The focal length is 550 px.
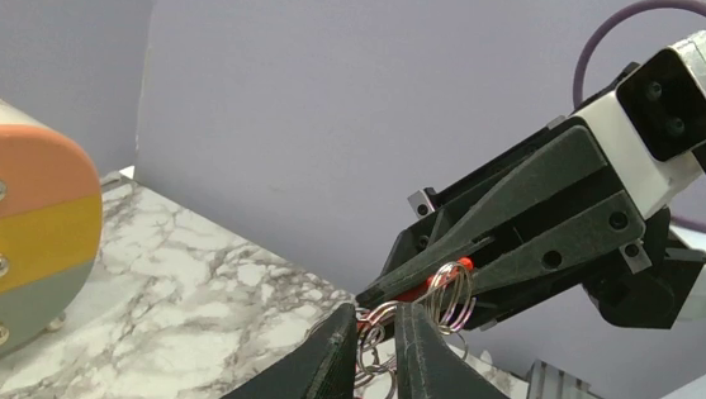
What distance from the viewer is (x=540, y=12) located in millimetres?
664

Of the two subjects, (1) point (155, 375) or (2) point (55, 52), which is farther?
(2) point (55, 52)

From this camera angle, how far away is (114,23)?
2.652 feet

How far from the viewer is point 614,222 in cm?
22.7

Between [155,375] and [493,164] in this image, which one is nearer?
[493,164]

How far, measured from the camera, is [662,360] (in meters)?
0.739

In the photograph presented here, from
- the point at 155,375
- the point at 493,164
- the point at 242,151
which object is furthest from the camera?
the point at 242,151

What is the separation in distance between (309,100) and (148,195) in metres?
0.310

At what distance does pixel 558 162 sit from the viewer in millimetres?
229

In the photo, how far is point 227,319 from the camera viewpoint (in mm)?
709

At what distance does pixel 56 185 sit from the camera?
0.517m

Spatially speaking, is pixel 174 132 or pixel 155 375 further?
pixel 174 132

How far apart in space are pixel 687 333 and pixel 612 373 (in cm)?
12.4

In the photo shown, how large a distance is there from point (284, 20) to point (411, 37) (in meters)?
0.184

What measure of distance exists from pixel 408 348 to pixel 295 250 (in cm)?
81.7

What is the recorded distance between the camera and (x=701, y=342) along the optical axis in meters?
0.708

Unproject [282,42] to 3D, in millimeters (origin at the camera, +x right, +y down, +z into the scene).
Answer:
(-97, -220, 807)

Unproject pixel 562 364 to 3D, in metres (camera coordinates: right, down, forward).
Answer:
(0.324, 0.254, 0.805)

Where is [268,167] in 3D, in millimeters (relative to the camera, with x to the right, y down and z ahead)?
(-130, -48, 882)

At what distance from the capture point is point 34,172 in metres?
0.495

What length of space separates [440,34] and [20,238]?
0.520m

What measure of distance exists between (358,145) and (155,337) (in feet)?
1.231

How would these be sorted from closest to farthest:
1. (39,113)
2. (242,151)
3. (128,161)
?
(39,113)
(242,151)
(128,161)
